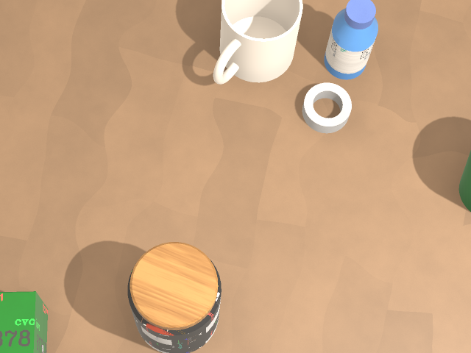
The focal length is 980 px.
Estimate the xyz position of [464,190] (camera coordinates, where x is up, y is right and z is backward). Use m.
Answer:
(-0.014, 0.235, -1.004)

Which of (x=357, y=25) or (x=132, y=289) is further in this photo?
(x=357, y=25)

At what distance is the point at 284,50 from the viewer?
101.6 centimetres

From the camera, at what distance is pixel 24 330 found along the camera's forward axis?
2.923ft

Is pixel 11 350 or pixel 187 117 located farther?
pixel 187 117

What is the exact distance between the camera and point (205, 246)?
1.005 meters

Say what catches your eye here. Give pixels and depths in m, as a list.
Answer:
- jar [175, 297]: 0.855 m
- bottle [351, 40]: 0.997 m

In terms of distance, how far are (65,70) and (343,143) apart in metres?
0.312

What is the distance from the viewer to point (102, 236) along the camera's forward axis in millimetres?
1005

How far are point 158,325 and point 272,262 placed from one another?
7.49 inches

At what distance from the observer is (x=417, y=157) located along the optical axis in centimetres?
104.7

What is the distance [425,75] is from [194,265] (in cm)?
37.8

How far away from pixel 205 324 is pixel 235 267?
0.134 meters

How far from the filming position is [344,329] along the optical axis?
982 millimetres

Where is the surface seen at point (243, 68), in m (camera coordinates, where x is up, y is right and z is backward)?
(0.116, 0.009, -1.044)

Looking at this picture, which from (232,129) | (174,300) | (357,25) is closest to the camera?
(174,300)

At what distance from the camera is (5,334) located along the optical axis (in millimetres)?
889

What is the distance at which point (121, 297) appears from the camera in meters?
0.984
